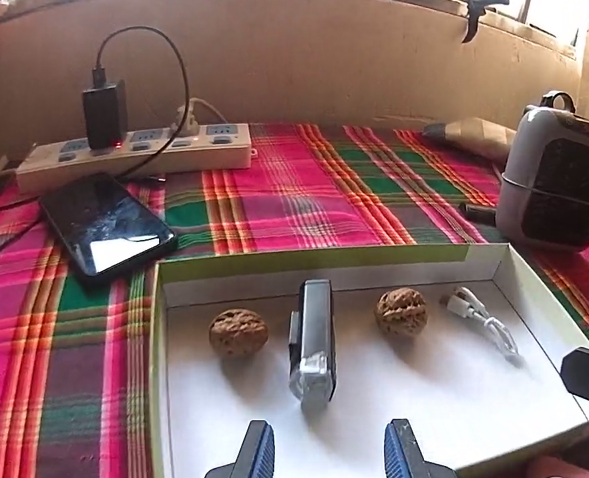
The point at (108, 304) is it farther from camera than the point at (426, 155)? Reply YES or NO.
NO
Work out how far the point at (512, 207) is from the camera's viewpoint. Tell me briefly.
Approximately 32.7 cm.
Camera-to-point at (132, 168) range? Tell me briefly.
38.8 cm or so.
